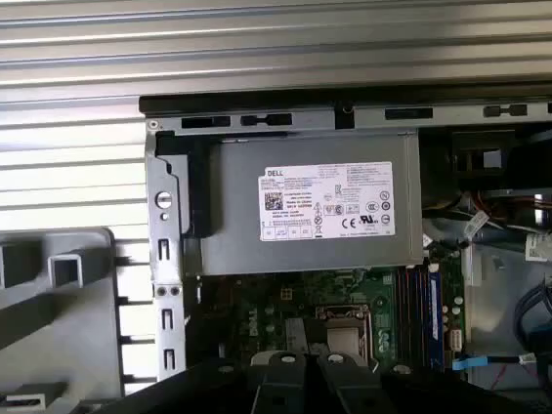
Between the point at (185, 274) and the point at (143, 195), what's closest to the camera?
point at (185, 274)

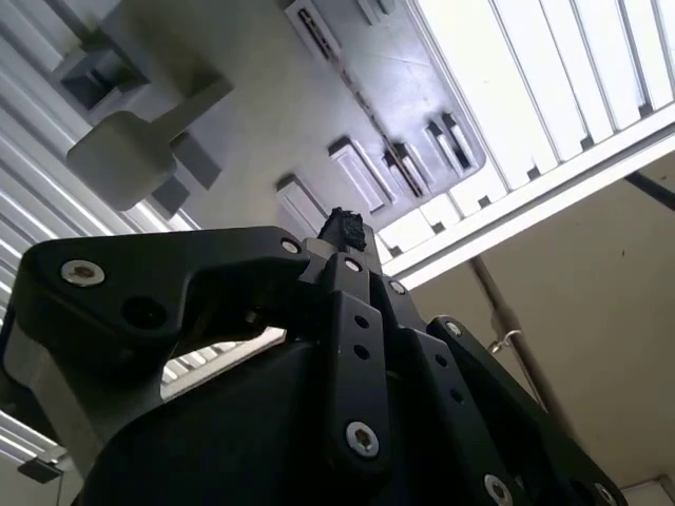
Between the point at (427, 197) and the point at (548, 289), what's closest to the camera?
point at (427, 197)

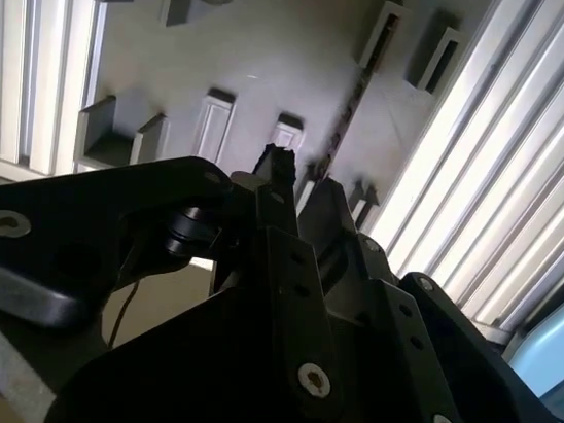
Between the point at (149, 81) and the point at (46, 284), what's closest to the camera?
point at (46, 284)

